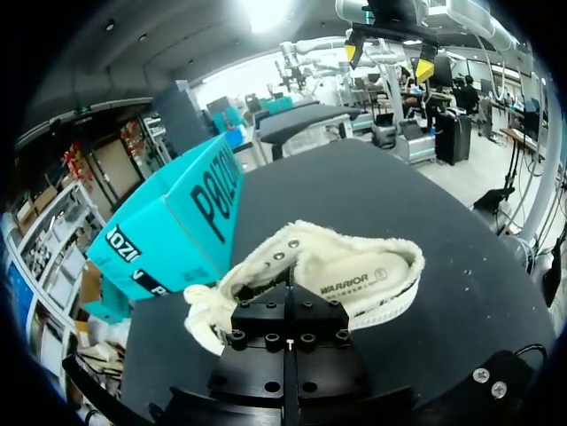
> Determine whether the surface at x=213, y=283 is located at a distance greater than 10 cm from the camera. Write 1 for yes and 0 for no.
1
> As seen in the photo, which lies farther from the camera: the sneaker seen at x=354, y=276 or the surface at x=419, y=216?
surface at x=419, y=216
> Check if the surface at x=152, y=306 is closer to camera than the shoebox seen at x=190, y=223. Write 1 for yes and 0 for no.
0
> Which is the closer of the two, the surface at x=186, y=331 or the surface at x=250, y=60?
surface at x=186, y=331
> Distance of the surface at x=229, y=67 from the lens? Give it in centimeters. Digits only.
342.5
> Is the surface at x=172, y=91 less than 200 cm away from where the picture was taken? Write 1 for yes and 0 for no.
1
